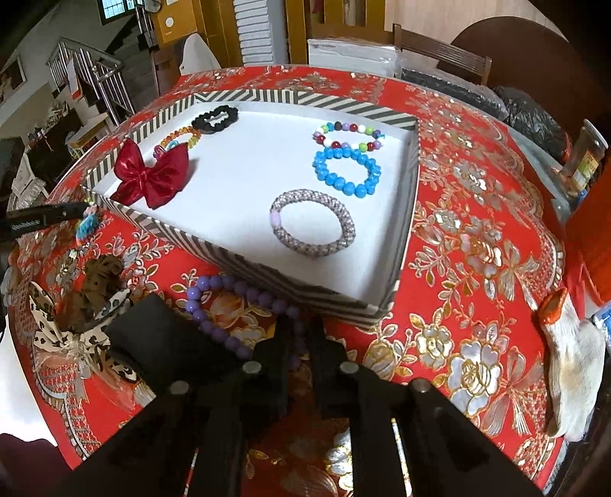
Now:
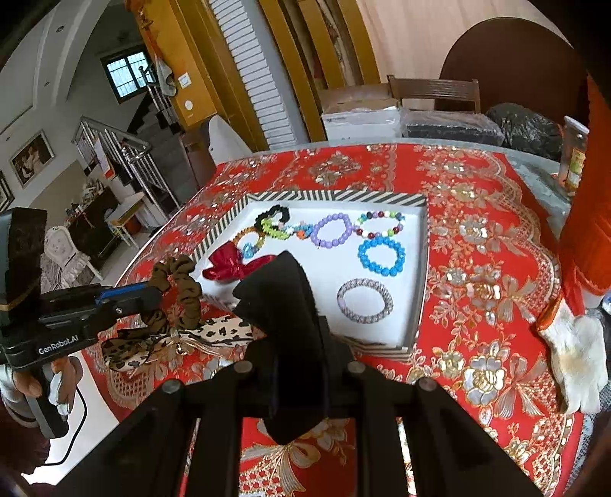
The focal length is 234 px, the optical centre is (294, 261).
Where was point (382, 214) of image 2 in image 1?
[355, 128]
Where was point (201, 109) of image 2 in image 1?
[181, 26]
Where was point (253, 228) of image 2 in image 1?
[190, 129]
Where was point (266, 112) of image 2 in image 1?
[249, 37]
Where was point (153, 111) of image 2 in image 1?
[135, 33]
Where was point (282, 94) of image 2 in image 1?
[271, 21]
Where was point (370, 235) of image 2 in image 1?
[335, 144]
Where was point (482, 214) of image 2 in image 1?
[481, 165]
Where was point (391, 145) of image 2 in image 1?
[380, 78]
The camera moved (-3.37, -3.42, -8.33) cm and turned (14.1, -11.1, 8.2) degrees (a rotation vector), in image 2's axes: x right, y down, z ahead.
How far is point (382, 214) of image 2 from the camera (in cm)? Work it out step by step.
Same point in image 1: (355, 128)
Lens distortion: too large to triangulate
Depth by eye ≈ 32.7 cm
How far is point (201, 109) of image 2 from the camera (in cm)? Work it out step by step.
Same point in image 1: (181, 26)
Lens distortion: too large to triangulate
Depth by eye ≈ 107.5 cm
